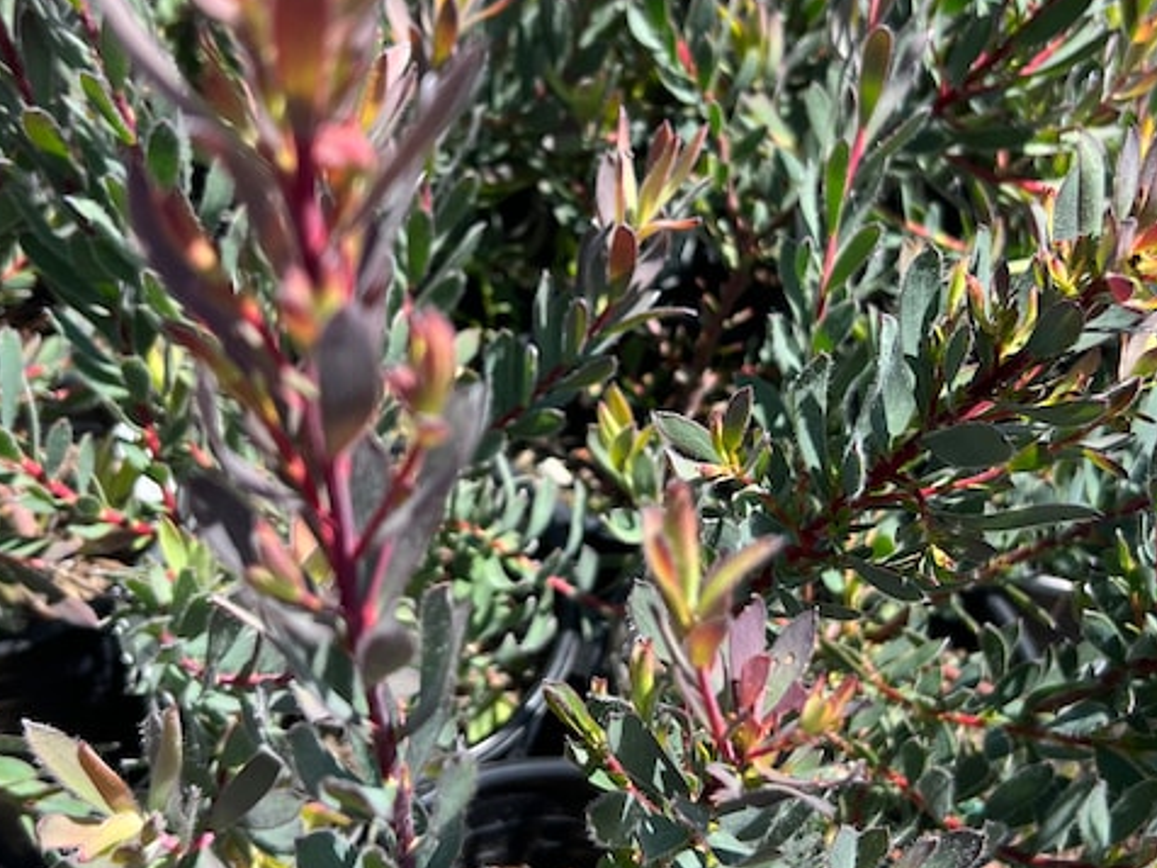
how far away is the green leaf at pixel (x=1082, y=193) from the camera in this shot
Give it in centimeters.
45.4 cm
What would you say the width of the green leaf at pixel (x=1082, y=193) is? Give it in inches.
0.4 in
